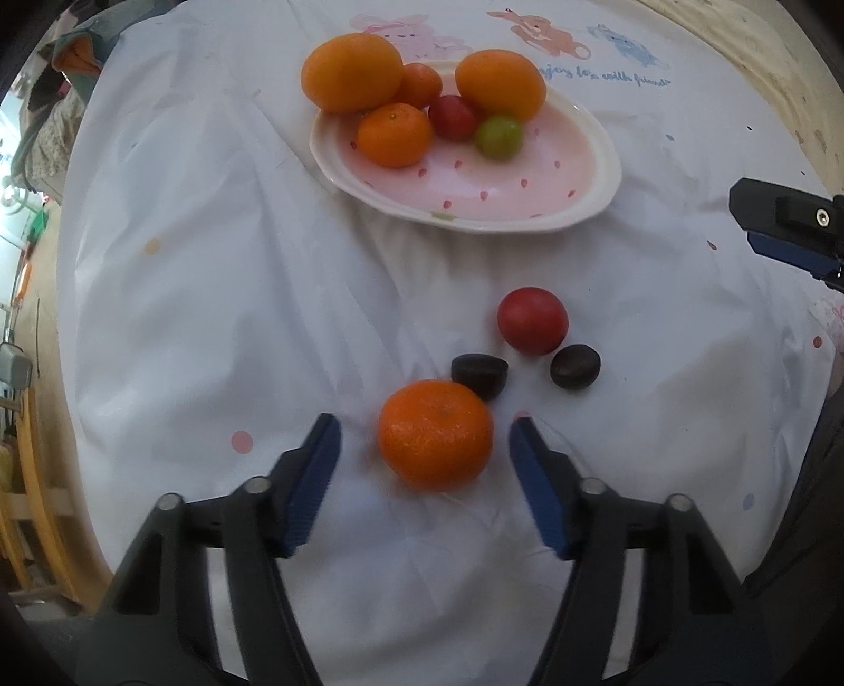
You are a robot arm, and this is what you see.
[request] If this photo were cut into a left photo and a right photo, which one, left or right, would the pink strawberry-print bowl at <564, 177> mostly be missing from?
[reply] left
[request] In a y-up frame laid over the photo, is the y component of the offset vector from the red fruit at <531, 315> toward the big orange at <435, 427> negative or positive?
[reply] negative
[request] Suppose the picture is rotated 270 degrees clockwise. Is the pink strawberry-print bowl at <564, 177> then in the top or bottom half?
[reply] top
